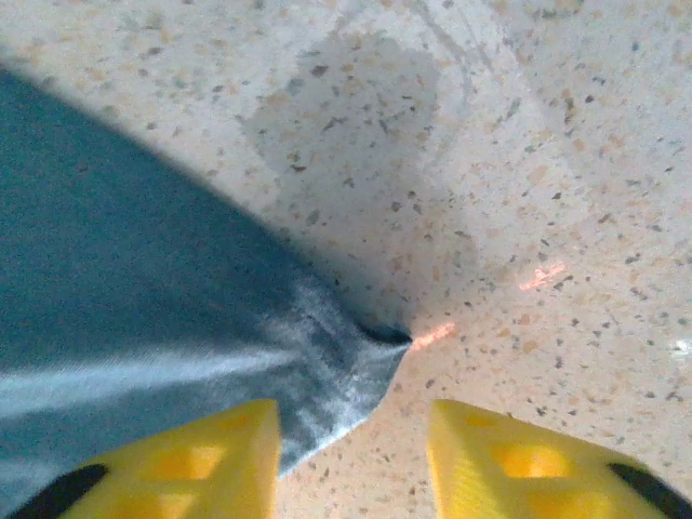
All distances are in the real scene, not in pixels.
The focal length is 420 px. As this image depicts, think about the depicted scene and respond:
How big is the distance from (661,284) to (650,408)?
4.0cm

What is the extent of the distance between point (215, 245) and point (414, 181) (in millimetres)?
52

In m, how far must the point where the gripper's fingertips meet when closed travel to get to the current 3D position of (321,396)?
0.03

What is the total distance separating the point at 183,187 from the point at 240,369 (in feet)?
0.17

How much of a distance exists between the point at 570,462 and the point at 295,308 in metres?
0.07

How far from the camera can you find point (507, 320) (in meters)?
0.11

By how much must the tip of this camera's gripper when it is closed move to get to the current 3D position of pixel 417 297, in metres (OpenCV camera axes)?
(0.017, -0.026, 0.020)

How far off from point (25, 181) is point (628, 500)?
0.450ft

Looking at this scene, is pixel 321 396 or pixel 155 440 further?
pixel 321 396

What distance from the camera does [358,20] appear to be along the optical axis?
0.09 meters

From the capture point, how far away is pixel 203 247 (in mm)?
108

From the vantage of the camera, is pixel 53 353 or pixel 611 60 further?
pixel 53 353

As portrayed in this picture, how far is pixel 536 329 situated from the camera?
4.52 inches

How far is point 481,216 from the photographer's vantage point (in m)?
0.10

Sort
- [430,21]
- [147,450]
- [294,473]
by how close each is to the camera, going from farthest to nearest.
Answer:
[294,473] > [430,21] > [147,450]

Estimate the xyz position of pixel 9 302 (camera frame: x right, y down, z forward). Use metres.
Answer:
(-0.090, 0.010, 0.111)

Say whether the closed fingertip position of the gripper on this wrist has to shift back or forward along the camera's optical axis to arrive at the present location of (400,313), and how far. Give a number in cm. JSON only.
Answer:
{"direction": "forward", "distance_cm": 2.2}

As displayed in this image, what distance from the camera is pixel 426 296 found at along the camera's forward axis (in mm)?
113

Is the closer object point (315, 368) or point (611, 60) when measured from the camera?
point (611, 60)

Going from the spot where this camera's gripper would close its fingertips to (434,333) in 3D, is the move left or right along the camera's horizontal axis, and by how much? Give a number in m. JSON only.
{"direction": "right", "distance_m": 0.022}

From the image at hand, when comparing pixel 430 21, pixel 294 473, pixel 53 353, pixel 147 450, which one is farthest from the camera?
pixel 294 473

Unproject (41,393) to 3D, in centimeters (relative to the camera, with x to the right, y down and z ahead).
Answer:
(-8.6, 3.7, 11.8)

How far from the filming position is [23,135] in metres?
0.10

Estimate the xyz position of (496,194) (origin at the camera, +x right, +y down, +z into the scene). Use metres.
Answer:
(0.036, -0.017, 0.103)

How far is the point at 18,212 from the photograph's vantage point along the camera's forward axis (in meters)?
0.11

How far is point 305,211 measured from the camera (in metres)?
0.11

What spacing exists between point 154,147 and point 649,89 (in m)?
0.12
